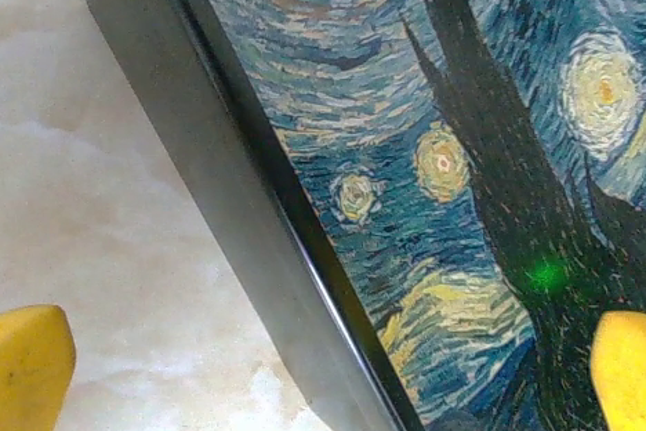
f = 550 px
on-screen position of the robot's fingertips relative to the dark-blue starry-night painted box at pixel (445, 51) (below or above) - below
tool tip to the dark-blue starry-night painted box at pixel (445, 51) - 2 in
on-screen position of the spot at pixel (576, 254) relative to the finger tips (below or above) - above
